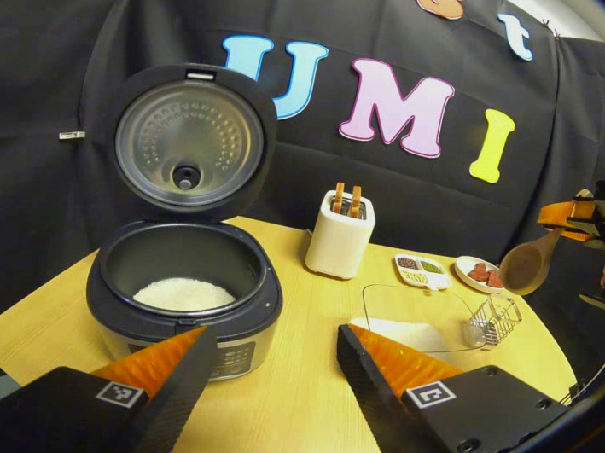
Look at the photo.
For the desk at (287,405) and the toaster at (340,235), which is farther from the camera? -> toaster
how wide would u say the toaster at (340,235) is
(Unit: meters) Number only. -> 0.125
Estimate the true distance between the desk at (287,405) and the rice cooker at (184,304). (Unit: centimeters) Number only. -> 22.4
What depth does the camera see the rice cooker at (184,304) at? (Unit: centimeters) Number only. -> 36.4
